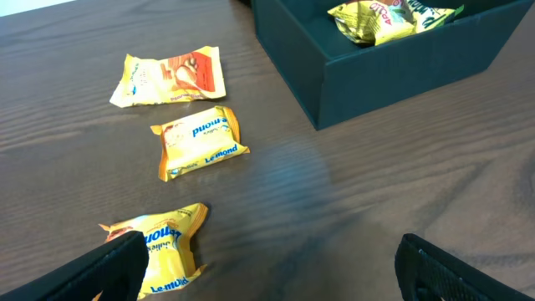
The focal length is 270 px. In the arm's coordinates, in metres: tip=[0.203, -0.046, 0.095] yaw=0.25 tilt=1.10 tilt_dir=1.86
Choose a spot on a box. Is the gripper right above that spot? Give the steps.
Box: pixel (348, 79)
Going straight down, the gripper lands at: (279, 297)
Error right in the image ≈ 0.061 m
Error up in the image ≈ 0.149 m
Image right, in the arm's axes = (cos(yaw), sin(yaw)) = (cos(0.25), sin(0.25)) = (0.969, 0.247)
Image up, in the arm's axes = (-sin(yaw), cos(yaw)) = (-0.247, 0.969)
Move = error right × image right + error up × image up = 0.061 × (0.969, 0.247) + 0.149 × (-0.247, 0.969) = (0.022, 0.159) m
New position = tip + move = (0.203, -0.046) + (0.022, 0.159) = (0.225, 0.113) m
Distance to move = √(0.022² + 0.159²) = 0.161 m
Lined up (within 0.02 m)? 0.161 ≥ 0.02, so no
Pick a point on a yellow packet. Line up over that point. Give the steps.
Yellow packet: pixel (199, 137)
Going straight down, the gripper lands at: (279, 297)
Error right in the image ≈ -0.067 m
Error up in the image ≈ 0.122 m
Image right, in the arm's axes = (cos(yaw), sin(yaw)) = (cos(0.25), sin(0.25)) = (0.969, 0.247)
Image up, in the arm's axes = (-sin(yaw), cos(yaw)) = (-0.247, 0.969)
Move = error right × image right + error up × image up = -0.067 × (0.969, 0.247) + 0.122 × (-0.247, 0.969) = (-0.095, 0.102) m
New position = tip + move = (0.203, -0.046) + (-0.095, 0.102) = (0.108, 0.056) m
Distance to move = √((-0.095)² + 0.102²) = 0.139 m
Lined up before moving (within 0.02 m)? 0.139 ≥ 0.02, so no
